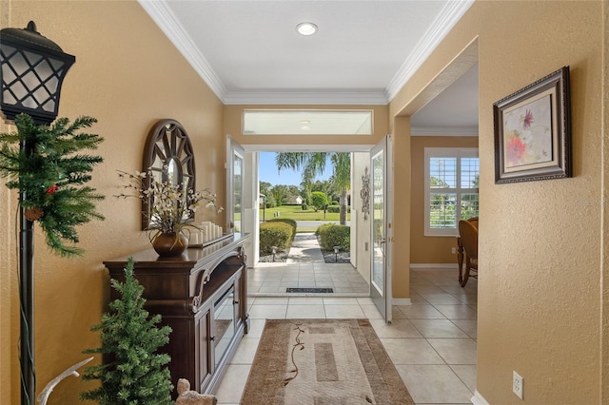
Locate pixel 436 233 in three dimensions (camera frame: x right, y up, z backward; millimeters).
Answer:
(2716, -637, -6535)

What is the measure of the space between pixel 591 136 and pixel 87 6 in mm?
2400

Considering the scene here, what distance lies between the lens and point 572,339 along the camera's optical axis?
1351 mm

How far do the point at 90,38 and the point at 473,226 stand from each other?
5.23 m

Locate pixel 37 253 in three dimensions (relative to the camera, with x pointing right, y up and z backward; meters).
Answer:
(-1.12, -0.21, -1.33)

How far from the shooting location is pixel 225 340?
2.57 m

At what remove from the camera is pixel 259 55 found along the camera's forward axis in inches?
128

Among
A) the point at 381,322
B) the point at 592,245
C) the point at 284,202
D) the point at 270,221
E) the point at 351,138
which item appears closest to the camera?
the point at 592,245

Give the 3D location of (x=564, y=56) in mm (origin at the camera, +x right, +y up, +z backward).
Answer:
(1137, 638, -1385)

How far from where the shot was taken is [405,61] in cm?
336

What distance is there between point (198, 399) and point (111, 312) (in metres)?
1.02

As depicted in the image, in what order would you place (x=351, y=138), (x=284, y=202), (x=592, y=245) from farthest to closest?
(x=284, y=202) → (x=351, y=138) → (x=592, y=245)

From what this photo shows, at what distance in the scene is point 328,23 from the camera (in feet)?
8.68

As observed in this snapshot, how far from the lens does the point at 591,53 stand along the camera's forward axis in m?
1.26

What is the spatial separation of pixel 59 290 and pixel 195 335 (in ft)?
2.33

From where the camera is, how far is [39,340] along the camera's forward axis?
1.34 m

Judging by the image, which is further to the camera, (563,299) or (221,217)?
(221,217)

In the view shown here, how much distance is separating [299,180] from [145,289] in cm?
1108

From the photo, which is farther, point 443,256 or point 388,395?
point 443,256

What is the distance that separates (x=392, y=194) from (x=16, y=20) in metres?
3.21

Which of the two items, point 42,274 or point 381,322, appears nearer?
point 42,274

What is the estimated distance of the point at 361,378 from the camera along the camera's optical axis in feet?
8.17

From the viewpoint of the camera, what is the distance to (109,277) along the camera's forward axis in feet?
5.91
